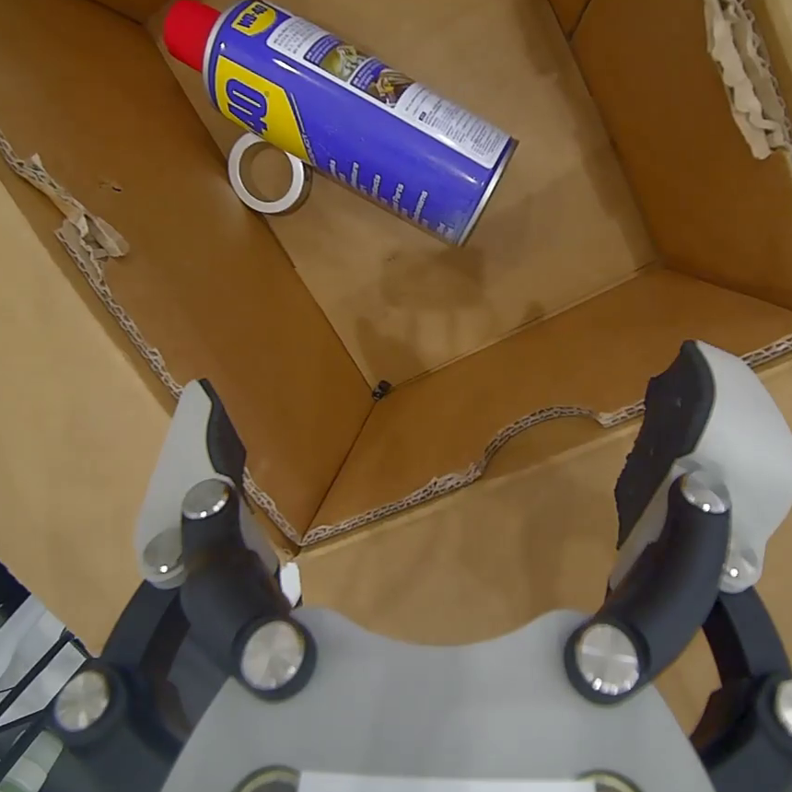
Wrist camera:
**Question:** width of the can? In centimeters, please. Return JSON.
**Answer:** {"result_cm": 6.2}

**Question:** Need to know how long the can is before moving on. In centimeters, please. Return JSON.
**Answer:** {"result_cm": 19.5}

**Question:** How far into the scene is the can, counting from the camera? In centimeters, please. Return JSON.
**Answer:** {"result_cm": 21.2}

